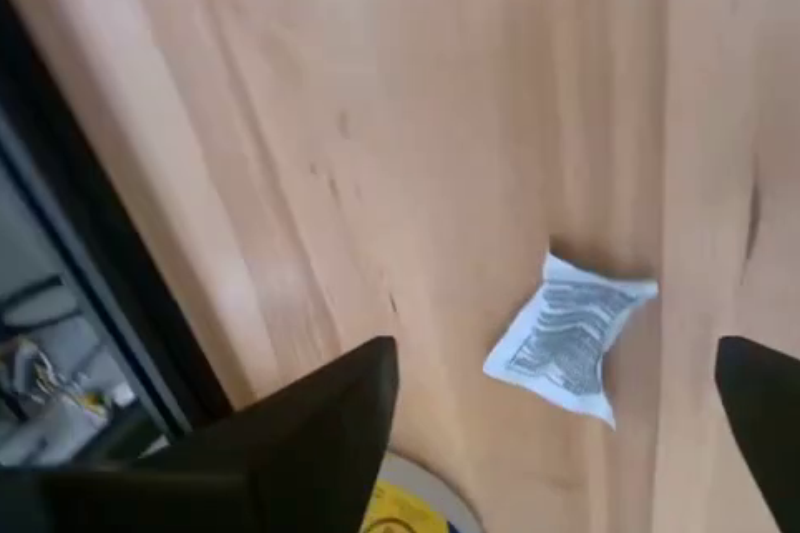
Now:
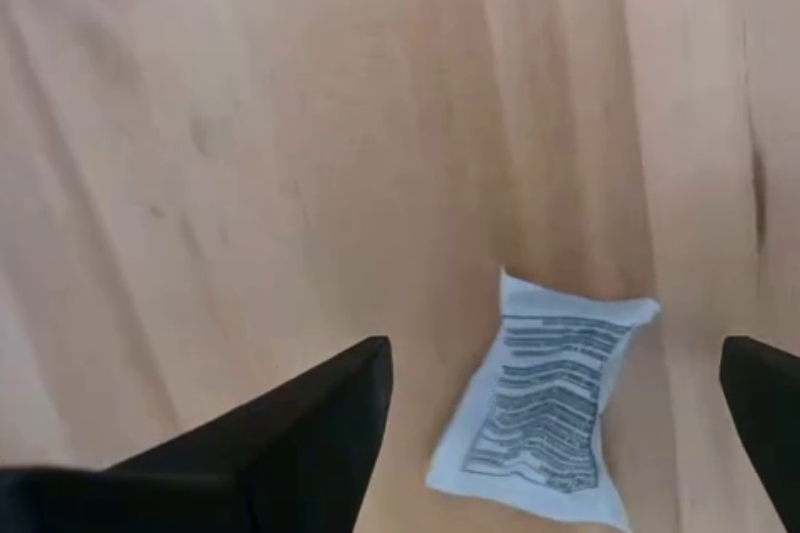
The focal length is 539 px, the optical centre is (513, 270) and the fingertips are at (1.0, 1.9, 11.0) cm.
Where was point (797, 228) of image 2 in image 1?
[780, 249]
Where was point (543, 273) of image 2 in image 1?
[578, 253]
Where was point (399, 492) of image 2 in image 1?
[463, 368]
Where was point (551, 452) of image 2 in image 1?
[569, 368]
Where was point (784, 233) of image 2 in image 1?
[768, 252]
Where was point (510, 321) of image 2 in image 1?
[548, 284]
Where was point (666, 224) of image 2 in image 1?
[675, 232]
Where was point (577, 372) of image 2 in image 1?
[595, 321]
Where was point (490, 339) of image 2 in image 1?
[534, 290]
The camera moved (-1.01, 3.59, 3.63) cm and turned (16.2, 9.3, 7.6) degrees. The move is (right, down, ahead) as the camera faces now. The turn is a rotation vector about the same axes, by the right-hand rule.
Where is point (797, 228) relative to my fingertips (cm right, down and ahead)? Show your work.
Match in image 1: (780, 249)
Lens distortion: small
Corrected for the turn = (780, 249) rotated by (-16.2, -9.3, -7.6) degrees = (687, 372)
Shift in y = 372 − 228 = 144 px
Pixels from centre = 372 − 270 = 102 px
Depth = (focal length × move down − pixels from centre × move ahead) / shift = (539 × 3.59 − 102 × 3.63) / 144 = (1935.01 − 370.26) / 144 = 1564.75 / 144 = 10.9 cm
Right of the camera = (x − centre x) × depth / focal length = (797 − 513) × 10.9 / 539 = 5.7 cm
Down from the camera = (y − centre y) × depth / focal length = (228 − 270) × 10.9 / 539 = -0.8 cm
Offset = (right, down, depth) − fingertips = (5.7, -0.8, 10.9) − (1.0, 1.9, 11.0) = (4.7, -2.7, -0.1) cm
Between the fingers? no
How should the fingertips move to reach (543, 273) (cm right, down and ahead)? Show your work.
Match in image 1: (578, 253)
Lens distortion: small
Corrected for the turn = (578, 253) rotated by (-16.2, -9.3, -7.6) degrees = (498, 405)
Shift in y = 405 − 273 = 132 px
Pixels from centre = 405 − 270 = 135 px
Depth = (focal length × move down − pixels from centre × move ahead) / shift = (539 × 3.59 − 135 × 3.63) / 132 = (1935.01 − 490.05) / 132 = 1444.96 / 132 = 10.9 cm
Right of the camera = (x − centre x) × depth / focal length = (543 − 513) × 10.9 / 539 = 0.6 cm
Down from the camera = (y − centre y) × depth / focal length = (273 − 270) × 10.9 / 539 = 0.1 cm
Offset = (right, down, depth) − fingertips = (0.6, 0.1, 10.9) − (1.0, 1.9, 11.0) = (-0.4, -1.8, -0.1) cm
Between the fingers? maybe
